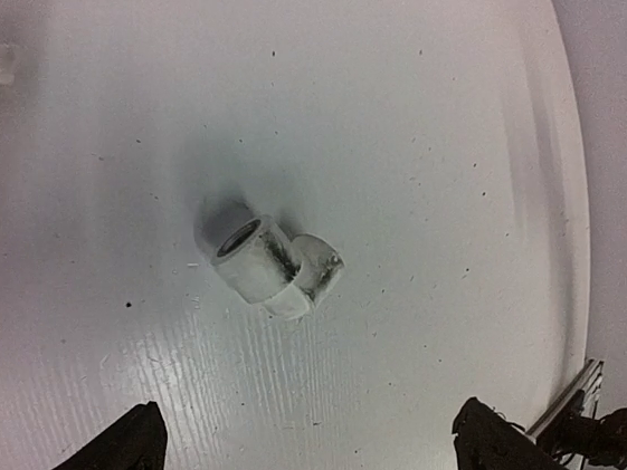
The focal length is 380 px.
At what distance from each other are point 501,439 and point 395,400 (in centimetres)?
21.9

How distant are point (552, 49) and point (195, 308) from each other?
652mm

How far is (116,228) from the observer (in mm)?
169

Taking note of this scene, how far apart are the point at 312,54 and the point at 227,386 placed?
0.21 m

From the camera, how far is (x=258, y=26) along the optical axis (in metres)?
0.21

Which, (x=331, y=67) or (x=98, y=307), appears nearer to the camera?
(x=98, y=307)

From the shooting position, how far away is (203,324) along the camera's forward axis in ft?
0.64

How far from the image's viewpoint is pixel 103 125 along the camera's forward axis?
16.4 cm

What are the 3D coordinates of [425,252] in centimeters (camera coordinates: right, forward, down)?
(8.8, 29.0, 1.4)

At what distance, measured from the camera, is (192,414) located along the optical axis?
0.19 m

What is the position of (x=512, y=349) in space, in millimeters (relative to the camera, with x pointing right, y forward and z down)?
(227, 381, 132)

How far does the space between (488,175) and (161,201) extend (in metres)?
0.30

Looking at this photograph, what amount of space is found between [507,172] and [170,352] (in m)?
0.36

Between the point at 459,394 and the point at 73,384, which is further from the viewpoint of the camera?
the point at 459,394

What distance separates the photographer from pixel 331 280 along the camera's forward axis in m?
0.20

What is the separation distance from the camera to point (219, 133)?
199mm

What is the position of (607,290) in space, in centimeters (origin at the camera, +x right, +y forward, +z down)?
(54.1, 55.2, 10.3)

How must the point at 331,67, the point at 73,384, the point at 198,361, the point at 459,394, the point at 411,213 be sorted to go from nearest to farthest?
the point at 73,384 → the point at 198,361 → the point at 331,67 → the point at 411,213 → the point at 459,394

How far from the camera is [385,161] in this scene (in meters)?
0.27

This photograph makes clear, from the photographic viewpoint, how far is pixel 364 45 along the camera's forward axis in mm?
258

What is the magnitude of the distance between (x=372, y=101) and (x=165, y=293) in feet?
0.62

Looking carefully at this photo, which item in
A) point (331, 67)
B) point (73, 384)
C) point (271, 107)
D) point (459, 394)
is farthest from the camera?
point (459, 394)

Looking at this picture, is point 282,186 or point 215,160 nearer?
point 215,160
